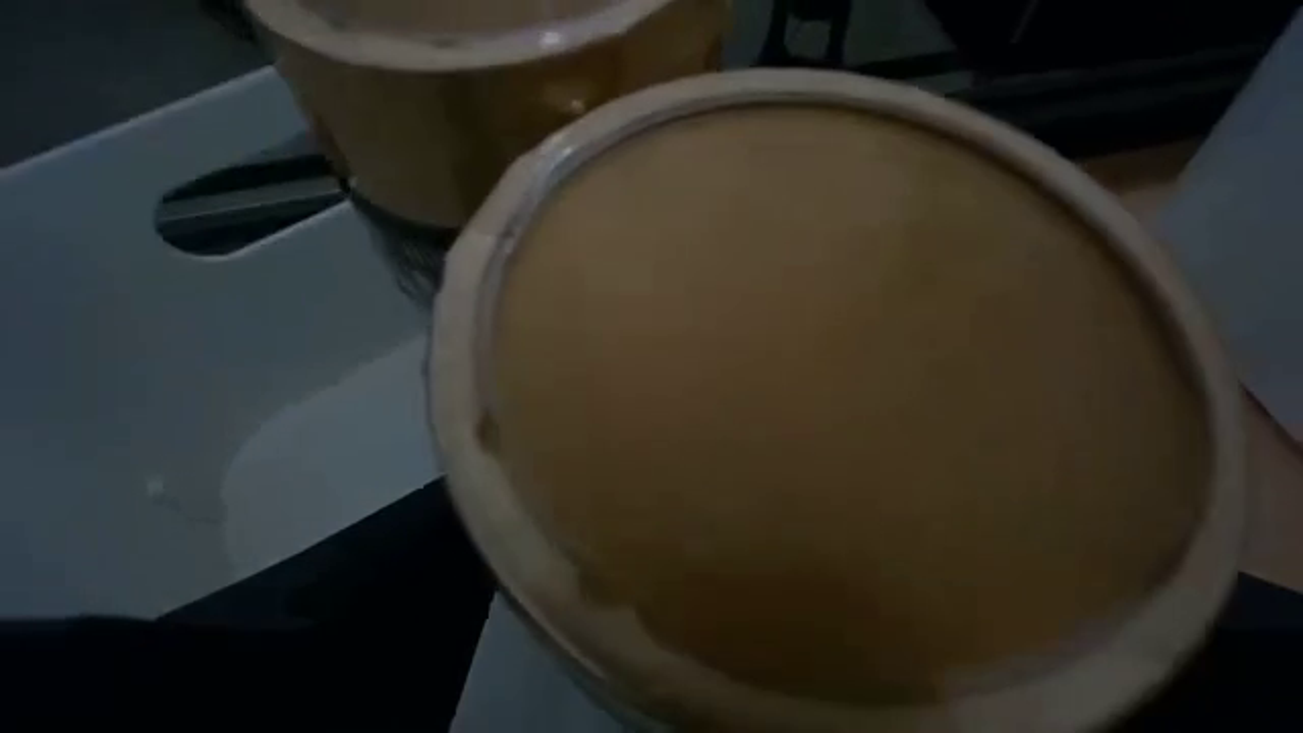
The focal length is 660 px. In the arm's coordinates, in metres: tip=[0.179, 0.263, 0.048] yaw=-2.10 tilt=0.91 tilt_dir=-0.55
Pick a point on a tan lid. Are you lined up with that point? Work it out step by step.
Tan lid: pixel (856, 387)
Spot straight below the gripper: (716, 487)
Gap right in the image ≈ 0.011 m
Gap up in the image ≈ -0.006 m, after correcting for the viewing angle (in raw pixels, the point is above the landing spot)
Image right, in the arm's axes = (cos(yaw), sin(yaw)) = (cos(-2.10), sin(-2.10)) = (-0.505, -0.863)
Image up, in the arm's axes = (-sin(yaw), cos(yaw)) = (0.863, -0.505)
Move = gap right × image right + gap up × image up = 0.011 × (-0.505, -0.863) + (-0.006) × (0.863, -0.505) = (-0.011, -0.006) m
Target = tip + move = (0.179, 0.263) + (-0.011, -0.006) = (0.168, 0.257) m
Distance to move = √((-0.011)² + (-0.006)²) = 0.013 m
Lined up (within 0.02 m)? 0.013 < 0.02, so yes
